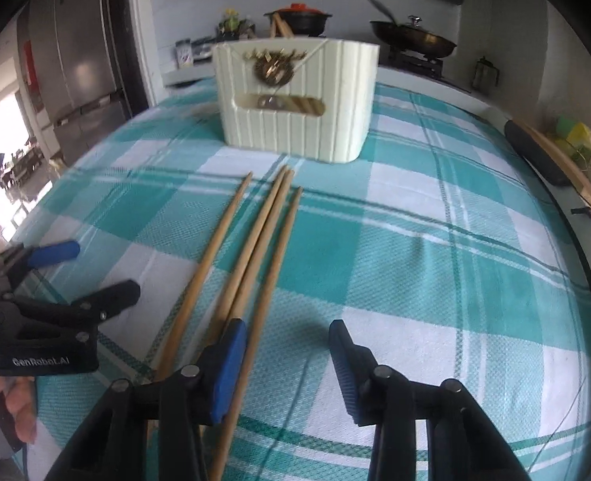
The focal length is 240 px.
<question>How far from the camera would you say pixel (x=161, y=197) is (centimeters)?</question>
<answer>roughly 20.5 cm</answer>
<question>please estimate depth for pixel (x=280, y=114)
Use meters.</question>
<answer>roughly 0.213 m</answer>
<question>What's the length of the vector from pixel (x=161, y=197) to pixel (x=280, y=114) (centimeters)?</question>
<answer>roughly 13.9 cm</answer>
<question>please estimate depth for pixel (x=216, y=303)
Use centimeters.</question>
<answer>roughly 13.3 cm</answer>
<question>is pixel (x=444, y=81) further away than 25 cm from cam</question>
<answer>yes</answer>
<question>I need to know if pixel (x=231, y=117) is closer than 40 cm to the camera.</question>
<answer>yes</answer>
